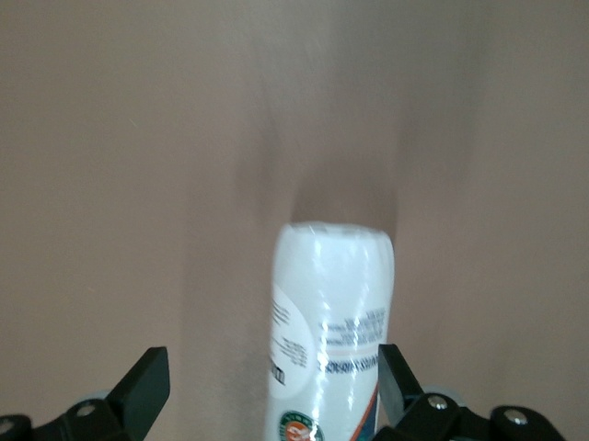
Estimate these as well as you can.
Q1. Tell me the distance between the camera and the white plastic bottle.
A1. about 0.196 m

